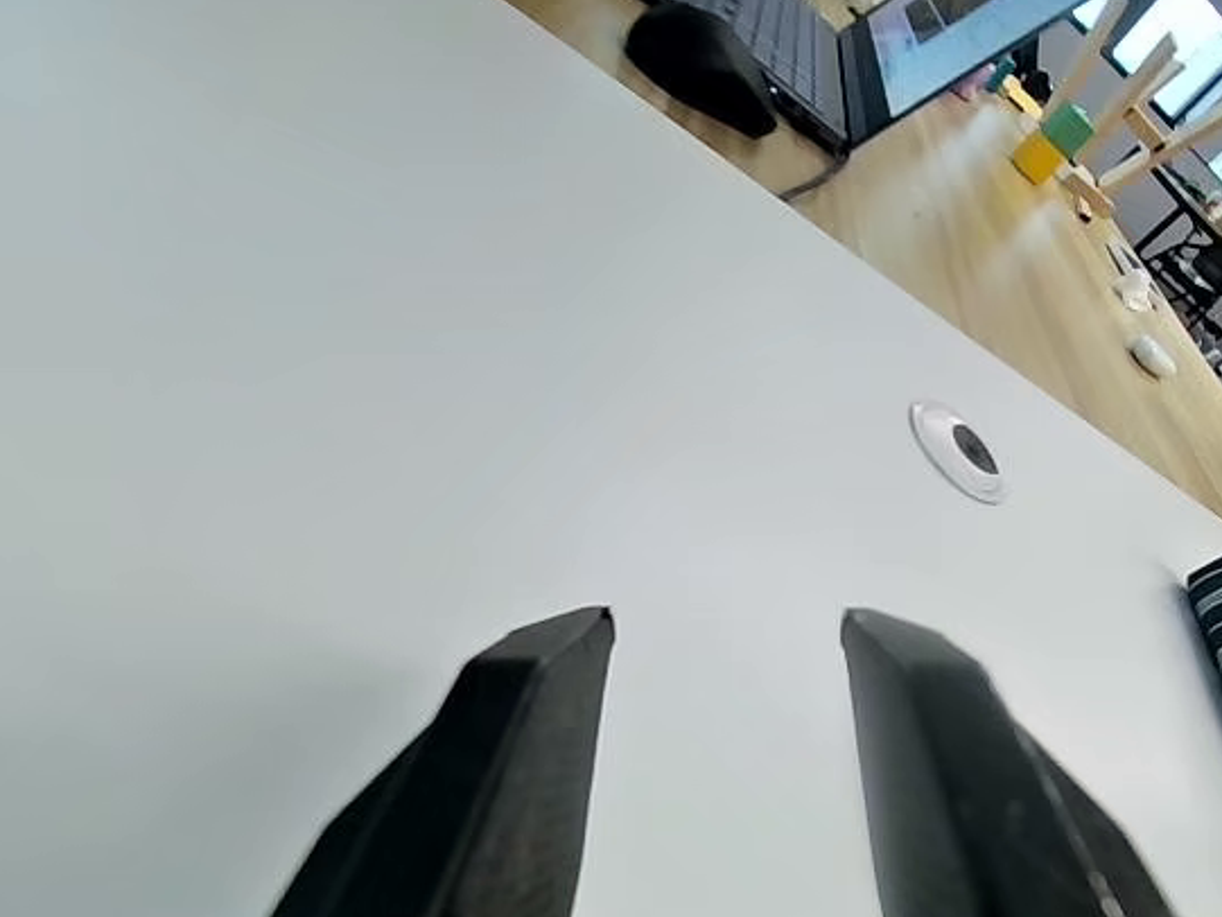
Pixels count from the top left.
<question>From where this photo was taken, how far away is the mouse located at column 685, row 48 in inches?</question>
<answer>The mouse located at column 685, row 48 sits about 14.8 inches away.</answer>
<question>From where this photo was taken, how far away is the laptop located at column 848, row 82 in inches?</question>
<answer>The laptop located at column 848, row 82 sits about 21.9 inches away.</answer>
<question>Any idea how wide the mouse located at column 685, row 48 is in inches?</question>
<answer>My estimate is 1.9 inches.</answer>
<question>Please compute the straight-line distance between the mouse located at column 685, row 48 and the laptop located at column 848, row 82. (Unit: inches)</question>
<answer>Around 9.7 inches, point to point.</answer>
